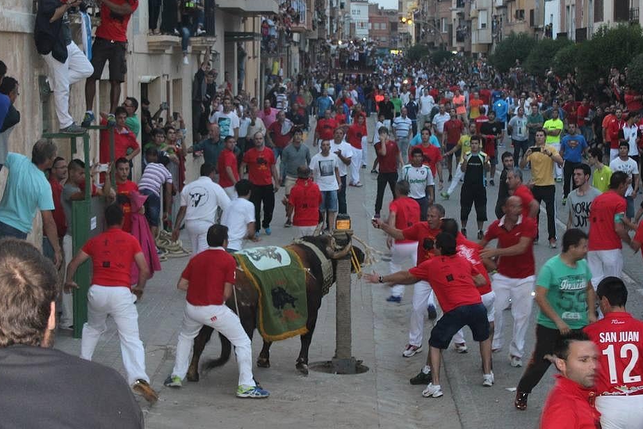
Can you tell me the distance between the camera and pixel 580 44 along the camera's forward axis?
148 feet

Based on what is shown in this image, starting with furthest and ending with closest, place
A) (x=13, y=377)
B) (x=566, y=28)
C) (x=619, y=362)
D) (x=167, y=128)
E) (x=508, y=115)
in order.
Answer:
(x=566, y=28) → (x=508, y=115) → (x=167, y=128) → (x=619, y=362) → (x=13, y=377)

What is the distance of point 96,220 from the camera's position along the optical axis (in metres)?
12.8

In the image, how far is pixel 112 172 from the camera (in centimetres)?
1343

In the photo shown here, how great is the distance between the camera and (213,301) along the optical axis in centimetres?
958

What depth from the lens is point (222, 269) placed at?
9564 millimetres

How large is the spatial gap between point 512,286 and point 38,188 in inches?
174

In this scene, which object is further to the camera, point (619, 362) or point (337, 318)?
point (337, 318)

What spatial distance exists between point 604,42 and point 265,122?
1939cm

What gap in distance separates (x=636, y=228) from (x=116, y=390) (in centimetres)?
932

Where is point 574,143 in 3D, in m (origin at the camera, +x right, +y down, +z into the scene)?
(4.51, -1.27, 21.06)

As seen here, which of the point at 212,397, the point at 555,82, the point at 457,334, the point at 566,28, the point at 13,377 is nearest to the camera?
the point at 13,377

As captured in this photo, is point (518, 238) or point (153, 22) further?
point (153, 22)

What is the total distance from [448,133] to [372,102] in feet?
92.1

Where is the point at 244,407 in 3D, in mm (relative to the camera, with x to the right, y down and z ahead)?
(-635, 1589, 9691)

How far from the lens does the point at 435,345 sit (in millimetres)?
9924

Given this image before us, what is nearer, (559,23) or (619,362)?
(619,362)

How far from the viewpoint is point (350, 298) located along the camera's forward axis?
428 inches

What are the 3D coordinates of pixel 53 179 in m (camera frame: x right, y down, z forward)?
(-2.71, -0.36, 11.78)

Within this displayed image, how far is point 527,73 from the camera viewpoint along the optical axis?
2482 inches

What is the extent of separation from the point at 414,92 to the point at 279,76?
8.68 metres

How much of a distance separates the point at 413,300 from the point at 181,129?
34.6 ft

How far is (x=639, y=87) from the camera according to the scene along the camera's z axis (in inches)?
1419
